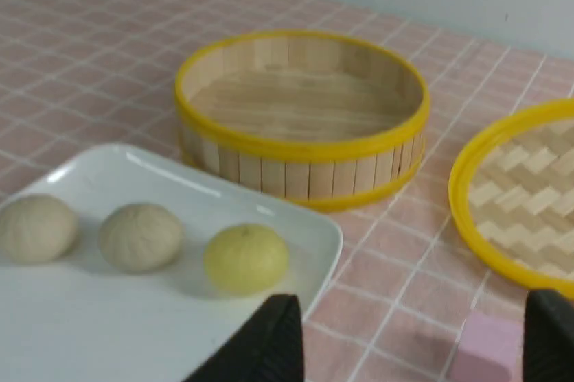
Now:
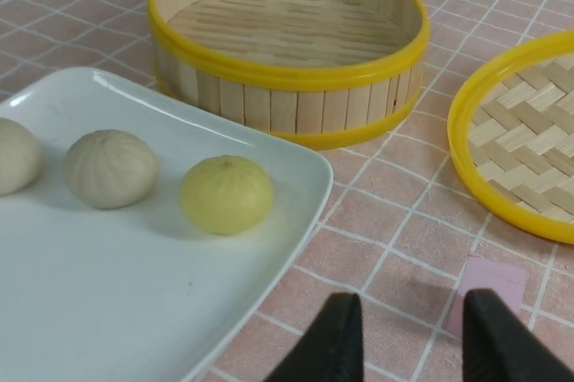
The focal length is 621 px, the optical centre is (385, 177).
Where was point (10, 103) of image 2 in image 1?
[49, 179]
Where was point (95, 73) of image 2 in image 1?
[128, 151]
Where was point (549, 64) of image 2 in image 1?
[543, 129]
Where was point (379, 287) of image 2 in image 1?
[386, 341]
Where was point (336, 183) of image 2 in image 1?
[345, 244]
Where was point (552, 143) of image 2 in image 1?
[546, 203]
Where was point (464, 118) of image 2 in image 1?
[464, 180]
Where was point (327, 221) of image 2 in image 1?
[338, 280]
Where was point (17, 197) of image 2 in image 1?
[57, 263]
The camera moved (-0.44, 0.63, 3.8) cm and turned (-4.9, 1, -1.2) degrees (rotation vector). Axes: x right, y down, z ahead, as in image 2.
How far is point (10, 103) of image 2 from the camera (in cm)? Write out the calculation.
Same point in image 1: (49, 179)
Lens distortion: small
With the camera's turn undone = (49, 179) rotated by (4.9, -1, 1.2) degrees = (34, 118)
Parallax in x = 34 - 10 = 24 px
Pixels from centre = 34 - 385 = -351 px
Depth = (focal length × move right - pixels from centre × move ahead) / parallax = (621 × (-0.44) - (-351) × 3.8) / 24 = (-273.24 - (-1333.8)) / 24 = 1060.56 / 24 = 44.2 cm
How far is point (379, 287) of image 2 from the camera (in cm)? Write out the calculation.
Same point in image 1: (386, 341)
Lens distortion: small
With the camera's turn undone = (386, 341) rotated by (4.9, -1, 1.2) degrees = (372, 285)
Parallax in x = 372 - 379 = -7 px, too small to triangulate
Estimated depth ≈ 37.4 cm
